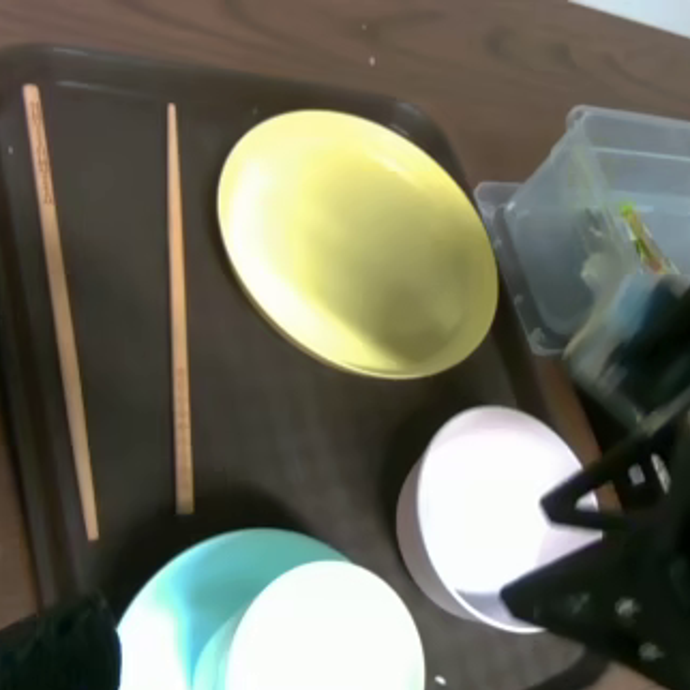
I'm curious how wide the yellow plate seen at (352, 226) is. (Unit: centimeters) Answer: Approximately 18.5 cm.
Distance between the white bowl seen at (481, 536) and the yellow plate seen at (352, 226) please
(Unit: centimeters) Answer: It's about 20.6 cm.
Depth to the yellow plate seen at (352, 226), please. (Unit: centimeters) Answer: About 43.8 cm.
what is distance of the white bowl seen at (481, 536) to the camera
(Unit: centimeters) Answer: I'd say 39.9 cm.
